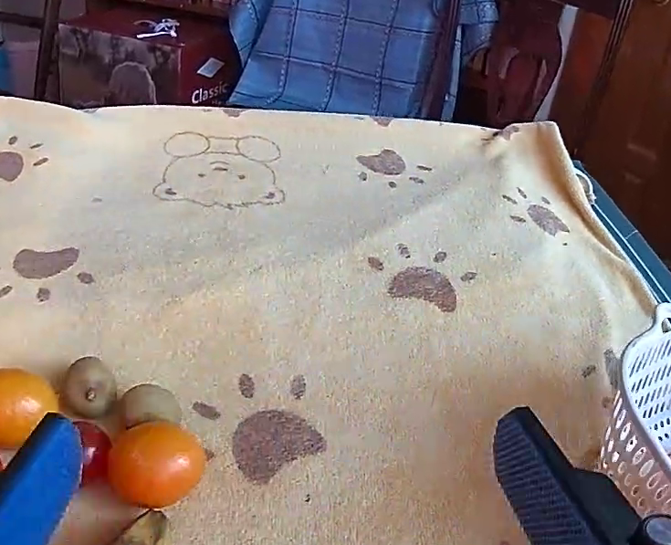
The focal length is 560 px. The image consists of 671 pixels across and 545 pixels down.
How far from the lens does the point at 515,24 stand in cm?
111.3

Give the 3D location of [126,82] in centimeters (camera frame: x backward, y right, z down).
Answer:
(-147.6, -59.6, -54.9)

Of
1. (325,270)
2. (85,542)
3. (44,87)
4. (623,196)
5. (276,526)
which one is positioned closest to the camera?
(85,542)

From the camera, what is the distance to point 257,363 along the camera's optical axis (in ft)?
0.962

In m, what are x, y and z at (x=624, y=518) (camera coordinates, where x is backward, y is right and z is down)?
(-0.077, 0.048, 0.040)

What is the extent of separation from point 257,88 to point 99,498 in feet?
4.379

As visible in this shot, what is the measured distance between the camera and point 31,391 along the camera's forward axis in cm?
21.9

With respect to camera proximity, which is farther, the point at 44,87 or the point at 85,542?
the point at 44,87

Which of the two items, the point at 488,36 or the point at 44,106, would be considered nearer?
the point at 44,106

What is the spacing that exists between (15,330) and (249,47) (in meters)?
1.268

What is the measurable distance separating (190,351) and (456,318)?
0.532ft

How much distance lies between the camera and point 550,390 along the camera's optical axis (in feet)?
1.033

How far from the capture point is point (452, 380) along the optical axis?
0.307 metres

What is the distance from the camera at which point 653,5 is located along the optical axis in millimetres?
1215

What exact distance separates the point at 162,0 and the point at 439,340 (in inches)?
69.62

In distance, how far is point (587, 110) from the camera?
1136 millimetres

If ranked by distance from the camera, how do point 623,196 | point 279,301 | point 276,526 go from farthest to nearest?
point 623,196
point 279,301
point 276,526

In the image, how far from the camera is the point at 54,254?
0.320 metres

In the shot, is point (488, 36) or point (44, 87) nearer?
point (488, 36)

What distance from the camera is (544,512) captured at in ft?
0.295

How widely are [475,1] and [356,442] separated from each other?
44.71 inches

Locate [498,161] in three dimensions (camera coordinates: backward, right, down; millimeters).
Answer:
(-512, 156, -104)

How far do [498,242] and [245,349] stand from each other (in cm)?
21.5
